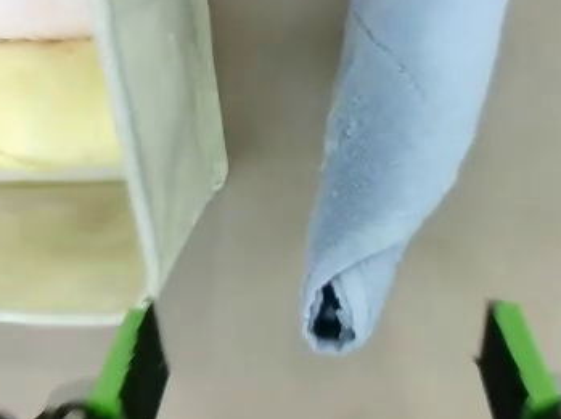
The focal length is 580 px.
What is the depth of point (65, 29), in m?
0.27
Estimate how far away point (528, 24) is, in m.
0.33
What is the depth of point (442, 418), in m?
0.46
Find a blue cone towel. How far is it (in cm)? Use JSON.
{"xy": [413, 82], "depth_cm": 21.8}
